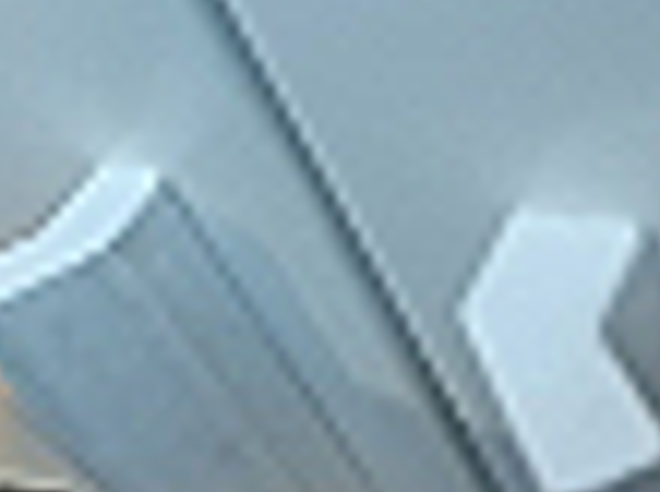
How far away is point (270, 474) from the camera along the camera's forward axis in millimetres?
173

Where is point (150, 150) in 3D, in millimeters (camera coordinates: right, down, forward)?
(-26, -14, 149)

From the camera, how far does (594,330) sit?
0.329 ft

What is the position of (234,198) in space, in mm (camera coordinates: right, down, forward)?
(-13, -7, 145)

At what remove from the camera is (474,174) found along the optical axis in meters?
0.113

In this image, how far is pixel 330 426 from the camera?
175 millimetres

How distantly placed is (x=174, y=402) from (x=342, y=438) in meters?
0.032

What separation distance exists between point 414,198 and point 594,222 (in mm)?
22

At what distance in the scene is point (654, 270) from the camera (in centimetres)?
10.7

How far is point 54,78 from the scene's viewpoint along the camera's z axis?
0.151 metres

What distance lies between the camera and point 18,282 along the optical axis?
14.4 cm

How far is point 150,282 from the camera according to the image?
5.88 inches

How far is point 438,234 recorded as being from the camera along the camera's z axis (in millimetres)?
124

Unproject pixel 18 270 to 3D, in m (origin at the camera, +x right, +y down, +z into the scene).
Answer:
(-0.044, 0.003, 0.147)
